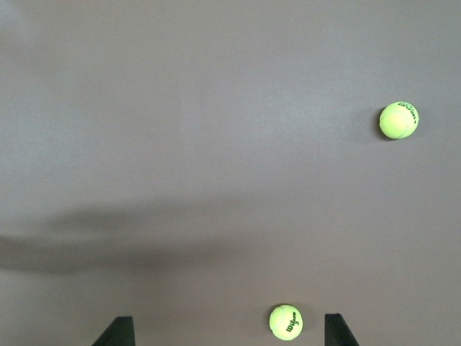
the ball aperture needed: 69 millimetres
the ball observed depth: 640 millimetres
